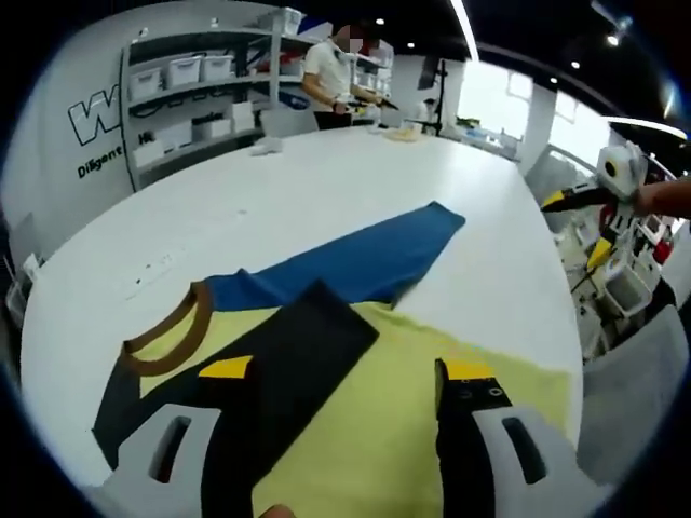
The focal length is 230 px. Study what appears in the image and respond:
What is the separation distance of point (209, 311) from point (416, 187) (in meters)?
0.501

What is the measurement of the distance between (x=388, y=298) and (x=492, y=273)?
18.1 centimetres

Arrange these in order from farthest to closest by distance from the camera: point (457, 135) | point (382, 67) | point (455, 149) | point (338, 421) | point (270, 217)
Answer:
point (382, 67) → point (457, 135) → point (455, 149) → point (270, 217) → point (338, 421)

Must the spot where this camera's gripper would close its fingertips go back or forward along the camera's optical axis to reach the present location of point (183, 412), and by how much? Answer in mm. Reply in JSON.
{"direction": "back", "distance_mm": 78}

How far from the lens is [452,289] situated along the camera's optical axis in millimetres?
261

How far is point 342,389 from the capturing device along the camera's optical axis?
0.164 metres

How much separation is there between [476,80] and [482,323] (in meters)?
5.967

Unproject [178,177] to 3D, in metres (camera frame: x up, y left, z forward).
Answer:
(0.279, 0.590, 0.591)

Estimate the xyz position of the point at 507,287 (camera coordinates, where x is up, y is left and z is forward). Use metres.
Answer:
(-0.041, -0.222, 0.266)

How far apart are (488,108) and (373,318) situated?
18.966 feet

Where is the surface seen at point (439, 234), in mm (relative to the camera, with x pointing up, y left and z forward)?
(39, -147, 354)

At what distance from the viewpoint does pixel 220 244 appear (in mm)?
308

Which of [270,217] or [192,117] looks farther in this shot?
[192,117]

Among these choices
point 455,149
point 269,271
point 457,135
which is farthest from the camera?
point 457,135

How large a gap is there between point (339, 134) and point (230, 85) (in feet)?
5.988

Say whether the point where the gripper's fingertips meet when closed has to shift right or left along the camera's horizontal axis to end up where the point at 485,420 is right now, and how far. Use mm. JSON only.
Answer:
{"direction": "right", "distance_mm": 48}

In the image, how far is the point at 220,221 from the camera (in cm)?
35.9

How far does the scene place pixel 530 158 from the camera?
3562mm

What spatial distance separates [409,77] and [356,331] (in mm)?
5941

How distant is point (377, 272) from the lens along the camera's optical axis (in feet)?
0.894

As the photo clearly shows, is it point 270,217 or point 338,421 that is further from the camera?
point 270,217

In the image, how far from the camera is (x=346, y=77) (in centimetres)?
122.3

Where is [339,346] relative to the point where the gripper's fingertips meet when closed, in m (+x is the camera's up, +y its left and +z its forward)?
(-0.028, 0.007, 0.068)

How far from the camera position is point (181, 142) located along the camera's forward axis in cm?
146.2

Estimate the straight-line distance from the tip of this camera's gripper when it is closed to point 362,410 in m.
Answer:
0.073

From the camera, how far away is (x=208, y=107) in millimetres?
1755

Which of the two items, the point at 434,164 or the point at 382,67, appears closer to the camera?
the point at 434,164
